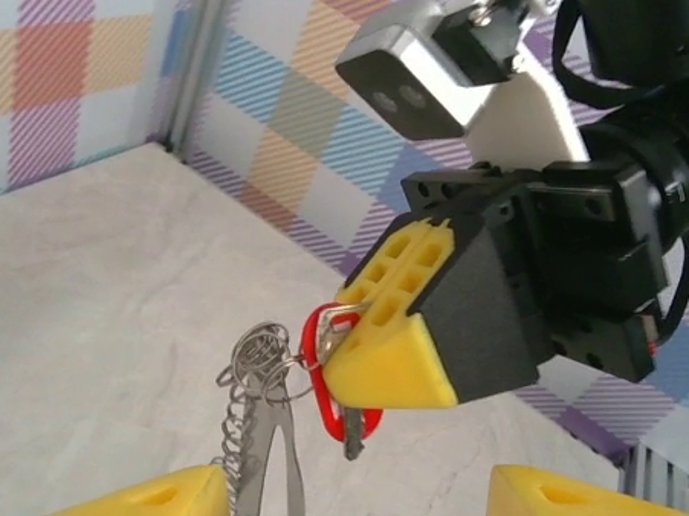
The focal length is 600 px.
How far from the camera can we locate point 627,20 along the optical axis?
21.2 cm

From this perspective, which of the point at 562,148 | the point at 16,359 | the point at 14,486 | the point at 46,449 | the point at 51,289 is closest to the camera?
the point at 562,148

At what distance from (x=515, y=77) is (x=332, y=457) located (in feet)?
1.388

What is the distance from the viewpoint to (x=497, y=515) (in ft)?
0.288

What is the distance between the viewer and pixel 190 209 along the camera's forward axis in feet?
2.370

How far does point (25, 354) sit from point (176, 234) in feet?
0.750

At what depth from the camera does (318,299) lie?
691 mm

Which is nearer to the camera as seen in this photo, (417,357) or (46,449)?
(417,357)

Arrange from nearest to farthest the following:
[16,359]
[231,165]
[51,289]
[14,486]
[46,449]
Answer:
[14,486] < [46,449] < [16,359] < [51,289] < [231,165]

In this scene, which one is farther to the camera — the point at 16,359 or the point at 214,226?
the point at 214,226

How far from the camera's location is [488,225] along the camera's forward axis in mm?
181

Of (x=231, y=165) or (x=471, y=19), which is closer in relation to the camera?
(x=471, y=19)

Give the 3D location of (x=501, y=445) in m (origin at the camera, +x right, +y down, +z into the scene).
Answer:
(0.168, 0.200, 0.632)

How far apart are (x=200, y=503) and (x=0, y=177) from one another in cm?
65.4

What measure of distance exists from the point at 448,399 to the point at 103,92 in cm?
63.8

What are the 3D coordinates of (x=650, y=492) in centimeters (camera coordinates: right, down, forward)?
(34.9, 26.7, 66.8)

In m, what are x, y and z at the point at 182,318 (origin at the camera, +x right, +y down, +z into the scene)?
(-0.159, 0.059, 0.589)

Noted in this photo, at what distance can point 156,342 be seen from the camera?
0.554 metres

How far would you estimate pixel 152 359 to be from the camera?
1.767 feet

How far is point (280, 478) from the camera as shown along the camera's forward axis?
0.498 metres

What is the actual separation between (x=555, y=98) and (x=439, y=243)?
0.058 m

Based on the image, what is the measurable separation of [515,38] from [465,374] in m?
0.101

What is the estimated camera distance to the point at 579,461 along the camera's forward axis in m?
0.660
